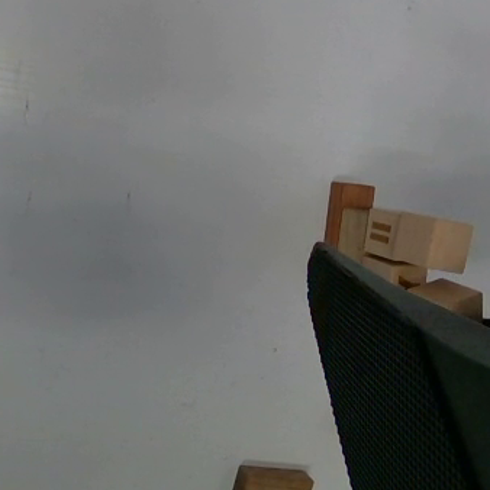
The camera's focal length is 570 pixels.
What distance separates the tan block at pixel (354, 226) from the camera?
Around 40.0 cm

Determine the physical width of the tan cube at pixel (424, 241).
Around 2.9 cm

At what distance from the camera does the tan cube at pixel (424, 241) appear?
Around 33.9 cm

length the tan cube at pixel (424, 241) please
Around 6.3 cm

